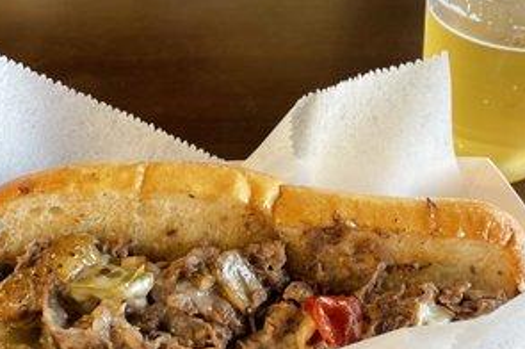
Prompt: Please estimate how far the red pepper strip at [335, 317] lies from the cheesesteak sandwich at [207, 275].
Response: Looks like 5.0 cm.

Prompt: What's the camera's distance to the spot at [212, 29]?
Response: Around 66.2 cm.

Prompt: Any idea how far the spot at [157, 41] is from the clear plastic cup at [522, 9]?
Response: I'd say 22.6 cm.

